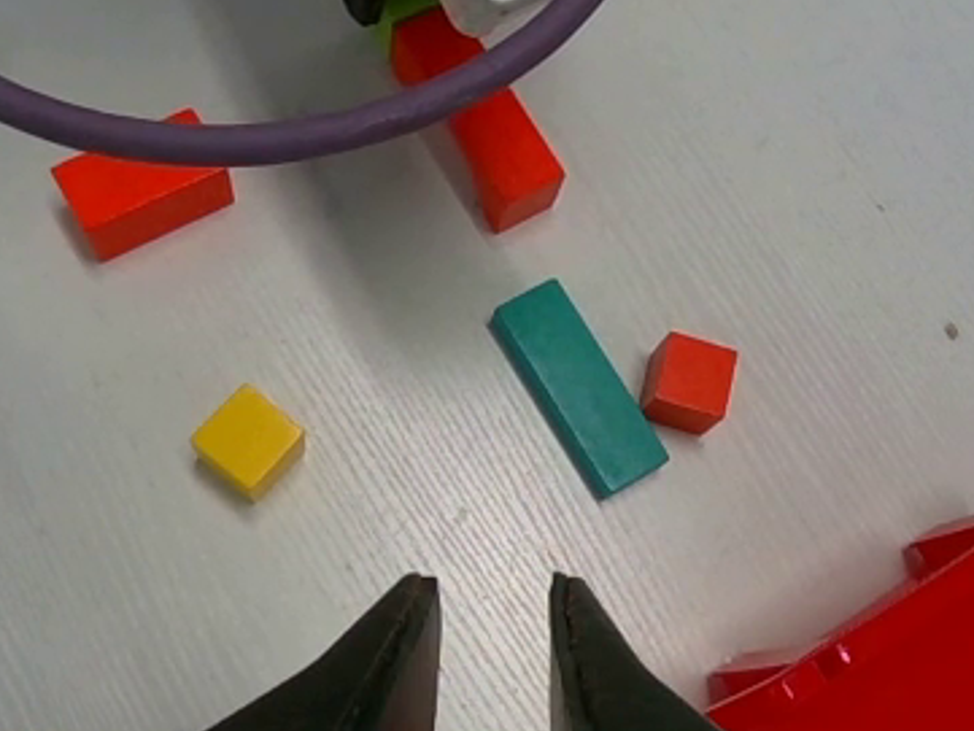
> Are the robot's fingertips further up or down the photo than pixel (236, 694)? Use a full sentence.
In the photo, the robot's fingertips appear further up.
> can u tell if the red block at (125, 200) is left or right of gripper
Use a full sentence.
To reach the red block at (125, 200), the hand has to go left.
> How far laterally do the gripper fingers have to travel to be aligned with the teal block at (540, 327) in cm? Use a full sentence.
Seen from the wrist camera, the teal block at (540, 327) is offset from the fingertips by 0.6 centimetres to the right.
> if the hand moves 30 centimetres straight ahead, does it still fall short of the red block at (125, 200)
No.
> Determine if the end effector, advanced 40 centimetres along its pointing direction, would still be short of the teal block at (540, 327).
No.
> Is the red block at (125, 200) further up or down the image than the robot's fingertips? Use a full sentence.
The red block at (125, 200) is further up in the image.
